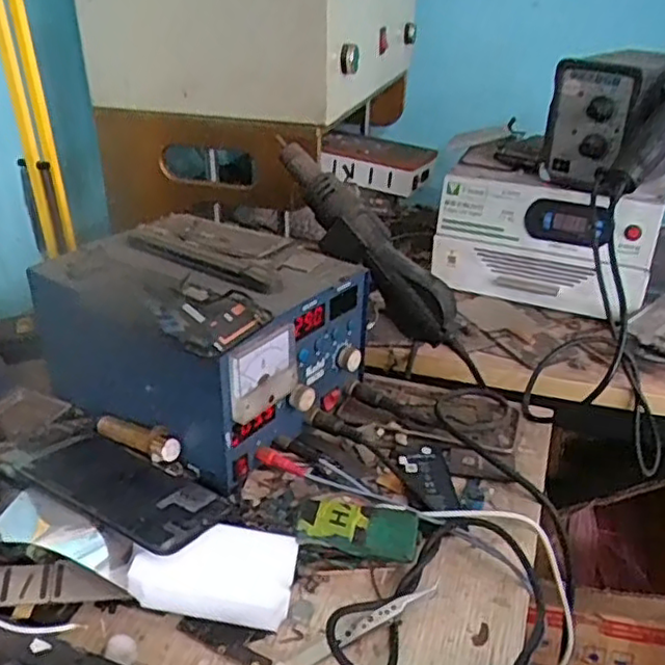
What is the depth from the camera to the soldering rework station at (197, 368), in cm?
59.7
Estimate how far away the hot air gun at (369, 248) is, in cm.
61.8
